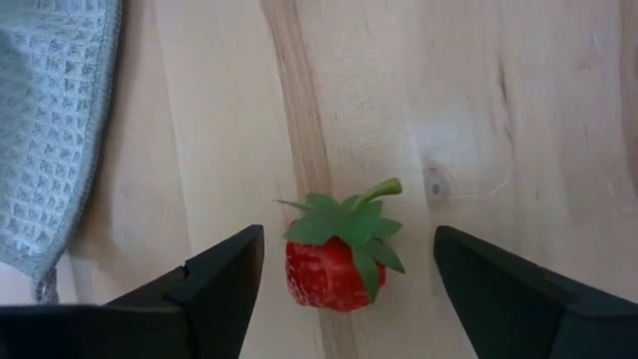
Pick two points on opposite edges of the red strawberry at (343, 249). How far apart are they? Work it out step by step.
Physical size ≈ 3.8 cm
Edges: (342, 203), (346, 311)
Apparent size = √((346 - 342)² + (311 - 203)²) = 108 px
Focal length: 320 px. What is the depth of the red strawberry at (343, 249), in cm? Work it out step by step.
Depth = focal length × physical size / apparent size = 320 × 3.8 / 108 = 11.3 cm
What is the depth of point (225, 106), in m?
0.146
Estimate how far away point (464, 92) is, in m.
0.127
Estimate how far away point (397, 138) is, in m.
0.131
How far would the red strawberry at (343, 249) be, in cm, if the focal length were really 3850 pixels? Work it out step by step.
Depth = focal length × physical size / apparent size = 3850 × 3.8 / 108 = 135.5 cm
